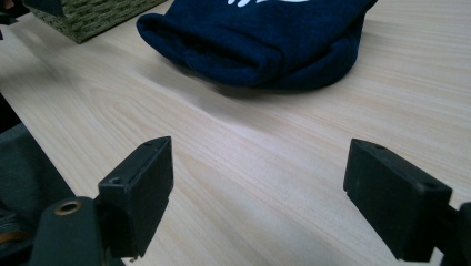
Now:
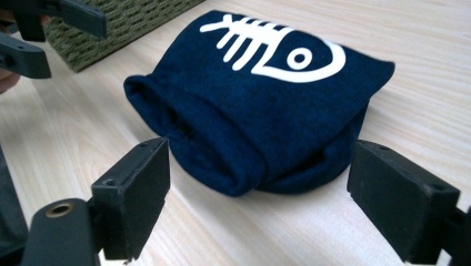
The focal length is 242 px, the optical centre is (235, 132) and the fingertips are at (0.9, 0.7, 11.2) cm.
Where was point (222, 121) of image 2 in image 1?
[236, 33]
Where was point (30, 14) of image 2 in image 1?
out of view
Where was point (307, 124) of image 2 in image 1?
[314, 27]
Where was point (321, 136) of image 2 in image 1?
[328, 32]
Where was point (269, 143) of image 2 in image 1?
[283, 37]
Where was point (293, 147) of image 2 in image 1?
[304, 43]
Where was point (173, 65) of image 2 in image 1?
[181, 12]
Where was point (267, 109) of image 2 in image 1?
[276, 18]
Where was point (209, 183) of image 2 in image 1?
[229, 77]
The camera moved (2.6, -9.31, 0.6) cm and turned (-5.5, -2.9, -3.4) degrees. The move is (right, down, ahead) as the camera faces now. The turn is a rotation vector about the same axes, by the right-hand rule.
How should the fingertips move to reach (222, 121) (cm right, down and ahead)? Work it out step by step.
Same point in image 1: (236, 33)
Lens distortion: small
Corrected for the turn = (236, 33) rotated by (5.5, 2.9, 3.4) degrees = (255, 5)
Disparity in y = 5 - 121 = -116 px
Pixels from centre = 5 - 132 = -127 px
Depth = (focal length * move down - pixels from centre * move ahead) / disparity = (242 * (-9.31) - (-127) * 0.6) / (-116) = (-2253.02 - (-76.2)) / (-116) = -2176.82 / (-116) = 18.8 cm
Right of the camera = (x - centre x) * depth / focal length = (222 - 235) * 18.8 / 242 = -1.0 cm
Down from the camera = (y - centre y) * depth / focal length = (121 - 132) * 18.8 / 242 = -0.9 cm
Offset = (right, down, depth) - fingertips = (-1.0, -0.9, 18.8) - (0.9, 0.7, 11.2) = (-1.9, -1.6, 7.6) cm
Between the fingers? no
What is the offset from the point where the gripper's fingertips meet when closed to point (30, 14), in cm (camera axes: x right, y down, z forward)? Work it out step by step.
Same point in image 1: out of view, so can't triangulate
Depth ~ 21.7 cm
Right of the camera ~ -18.5 cm
Down from the camera ~ -10.7 cm
Offset = (right, down, depth) - fingertips = (-18.5, -10.7, 21.7) - (0.9, 0.7, 11.2) = (-19.4, -11.4, 10.5) cm
Between the fingers? no
